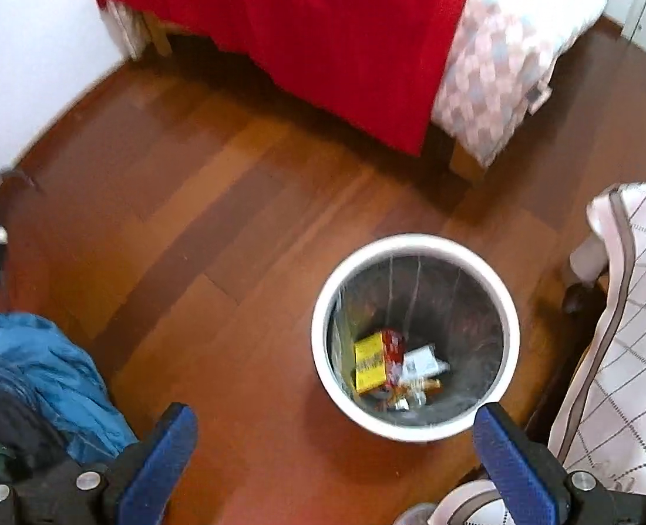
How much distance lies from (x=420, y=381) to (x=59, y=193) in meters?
1.18

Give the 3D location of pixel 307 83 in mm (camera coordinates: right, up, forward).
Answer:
(-39, 432, 790)

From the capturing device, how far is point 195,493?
542 millimetres

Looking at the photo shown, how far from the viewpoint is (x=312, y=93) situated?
80.6 cm

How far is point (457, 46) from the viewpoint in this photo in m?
0.50

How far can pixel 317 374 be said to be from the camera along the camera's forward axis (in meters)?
0.63

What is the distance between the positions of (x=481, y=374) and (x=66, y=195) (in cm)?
120.4

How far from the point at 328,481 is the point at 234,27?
41.75 inches

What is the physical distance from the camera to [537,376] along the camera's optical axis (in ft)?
1.92

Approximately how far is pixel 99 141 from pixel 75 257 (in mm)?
469

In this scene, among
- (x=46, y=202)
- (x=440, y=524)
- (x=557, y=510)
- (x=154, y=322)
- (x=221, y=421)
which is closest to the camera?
(x=557, y=510)

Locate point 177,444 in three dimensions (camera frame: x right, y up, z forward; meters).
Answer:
(-0.045, -0.054, 0.093)

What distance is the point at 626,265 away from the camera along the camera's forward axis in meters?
0.39

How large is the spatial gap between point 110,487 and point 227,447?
0.60 m

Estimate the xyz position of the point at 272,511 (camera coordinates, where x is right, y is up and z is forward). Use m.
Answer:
(-0.094, -0.436, 0.522)

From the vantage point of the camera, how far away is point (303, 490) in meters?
0.54

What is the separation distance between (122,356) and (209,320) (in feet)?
0.73

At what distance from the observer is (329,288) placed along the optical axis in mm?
418

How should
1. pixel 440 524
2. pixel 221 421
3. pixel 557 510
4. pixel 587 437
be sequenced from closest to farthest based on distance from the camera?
pixel 557 510 → pixel 587 437 → pixel 440 524 → pixel 221 421

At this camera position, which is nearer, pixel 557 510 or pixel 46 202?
pixel 557 510

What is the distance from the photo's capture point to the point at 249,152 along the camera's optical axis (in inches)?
35.32

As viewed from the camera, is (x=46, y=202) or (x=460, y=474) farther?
(x=46, y=202)

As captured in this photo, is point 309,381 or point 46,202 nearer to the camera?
point 309,381
